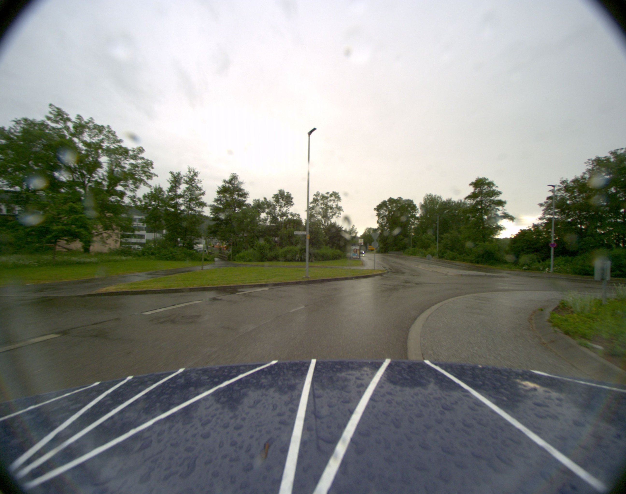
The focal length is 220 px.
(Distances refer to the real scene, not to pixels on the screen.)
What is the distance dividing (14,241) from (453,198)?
77.6m

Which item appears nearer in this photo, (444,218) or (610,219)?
(610,219)

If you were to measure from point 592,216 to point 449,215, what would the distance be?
44855mm

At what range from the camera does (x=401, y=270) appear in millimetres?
23350

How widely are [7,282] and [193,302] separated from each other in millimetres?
10798

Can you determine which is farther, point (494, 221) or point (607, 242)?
point (494, 221)

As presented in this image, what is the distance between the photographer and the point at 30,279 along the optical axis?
11.2 metres

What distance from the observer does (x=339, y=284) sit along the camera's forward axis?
39.7 ft

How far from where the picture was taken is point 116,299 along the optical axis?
810cm

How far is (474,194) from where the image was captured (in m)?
29.7

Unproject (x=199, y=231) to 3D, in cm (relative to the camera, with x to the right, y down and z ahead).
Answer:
(-1703, -265, 3272)

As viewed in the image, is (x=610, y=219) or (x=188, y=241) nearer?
(x=610, y=219)

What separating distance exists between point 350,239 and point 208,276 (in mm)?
40416

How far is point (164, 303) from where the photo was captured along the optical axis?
720 cm

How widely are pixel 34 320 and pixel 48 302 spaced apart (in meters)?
3.14

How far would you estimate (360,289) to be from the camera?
1045 cm

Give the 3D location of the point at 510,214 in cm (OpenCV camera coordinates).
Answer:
(2616, -467, 2935)

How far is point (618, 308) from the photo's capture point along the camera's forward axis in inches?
247

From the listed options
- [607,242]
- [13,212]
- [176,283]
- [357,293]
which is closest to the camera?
[357,293]

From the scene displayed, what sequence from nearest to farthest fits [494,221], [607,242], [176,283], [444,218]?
[176,283], [607,242], [494,221], [444,218]

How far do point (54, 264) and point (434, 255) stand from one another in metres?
50.5

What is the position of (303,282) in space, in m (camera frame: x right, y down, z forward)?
(-0.54, 1.67, 11.14)

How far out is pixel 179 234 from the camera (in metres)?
30.0
